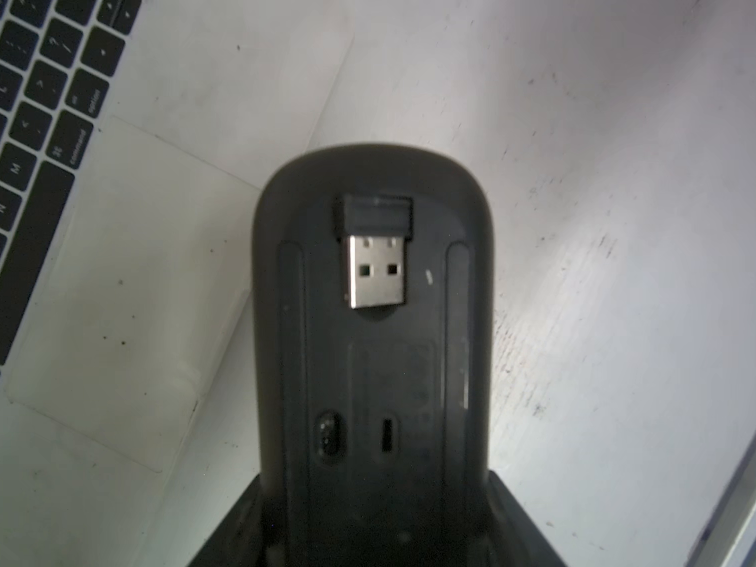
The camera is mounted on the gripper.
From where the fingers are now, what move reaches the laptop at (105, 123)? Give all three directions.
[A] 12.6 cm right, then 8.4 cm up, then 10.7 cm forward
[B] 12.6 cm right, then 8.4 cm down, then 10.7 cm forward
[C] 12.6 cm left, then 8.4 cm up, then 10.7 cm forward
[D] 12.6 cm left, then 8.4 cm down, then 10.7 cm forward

C

